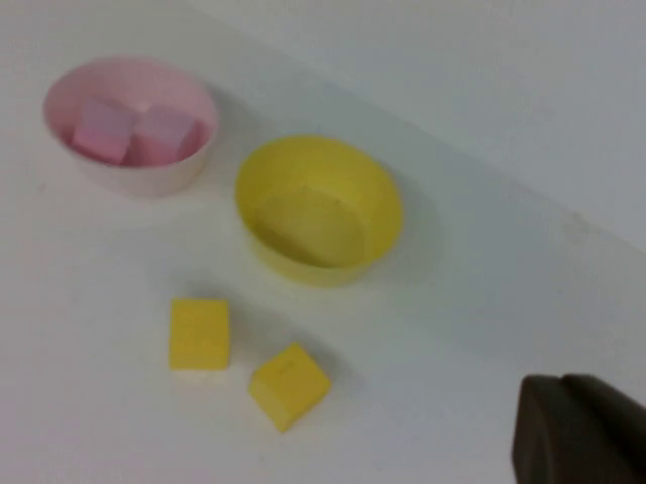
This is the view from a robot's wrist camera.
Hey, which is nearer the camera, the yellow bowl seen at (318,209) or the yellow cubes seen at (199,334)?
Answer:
yellow cubes
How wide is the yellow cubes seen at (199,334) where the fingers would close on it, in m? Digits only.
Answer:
0.038
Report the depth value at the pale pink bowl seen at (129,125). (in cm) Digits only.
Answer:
49.8
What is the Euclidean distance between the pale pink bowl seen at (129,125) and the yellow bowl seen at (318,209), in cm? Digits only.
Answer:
16.7
